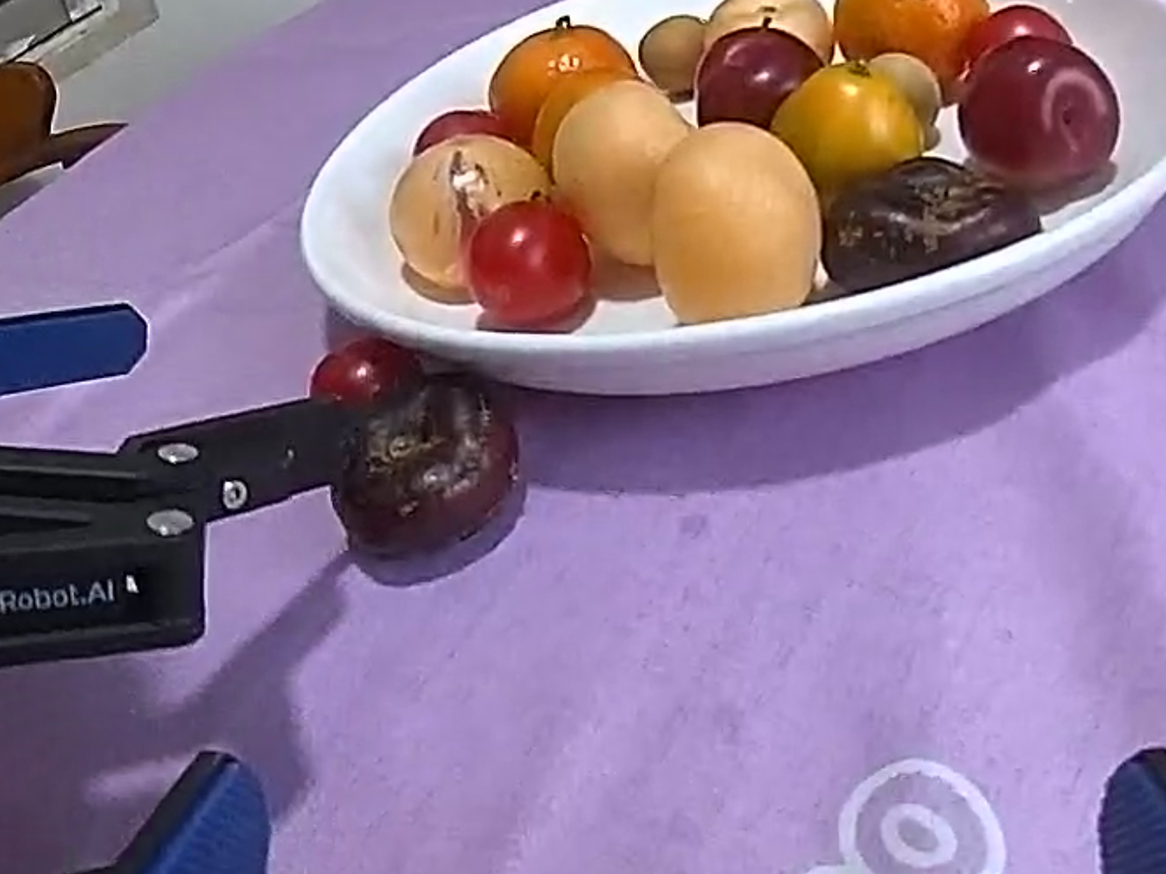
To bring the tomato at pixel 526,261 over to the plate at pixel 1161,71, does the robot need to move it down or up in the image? up
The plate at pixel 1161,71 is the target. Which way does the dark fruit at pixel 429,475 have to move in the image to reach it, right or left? right
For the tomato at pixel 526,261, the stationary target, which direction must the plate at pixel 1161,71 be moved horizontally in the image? left
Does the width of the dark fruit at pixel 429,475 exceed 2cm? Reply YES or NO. YES
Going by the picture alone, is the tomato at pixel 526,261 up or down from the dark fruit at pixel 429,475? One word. up
